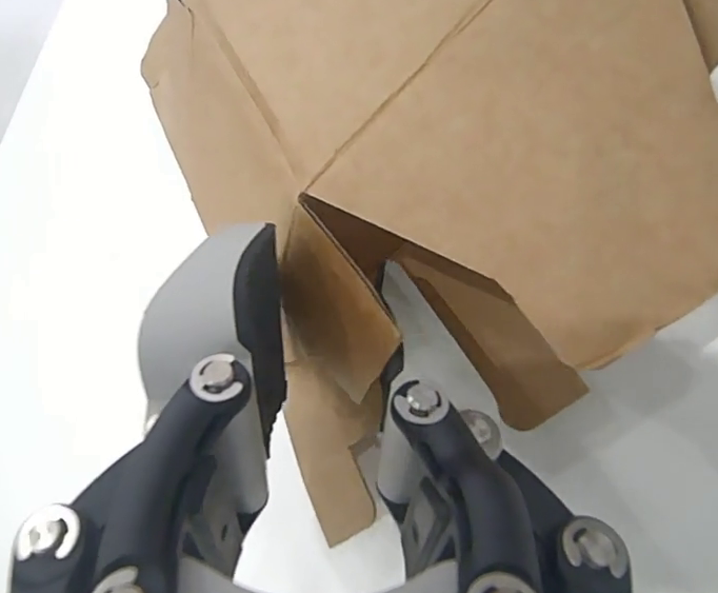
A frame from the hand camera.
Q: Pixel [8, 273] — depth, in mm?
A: 311
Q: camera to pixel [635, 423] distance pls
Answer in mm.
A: 117
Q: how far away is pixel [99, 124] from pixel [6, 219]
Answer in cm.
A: 12.1
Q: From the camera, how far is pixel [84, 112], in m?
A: 0.281
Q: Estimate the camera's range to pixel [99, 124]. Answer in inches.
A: 10.6
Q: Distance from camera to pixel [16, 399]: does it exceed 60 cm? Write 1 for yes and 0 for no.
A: 0
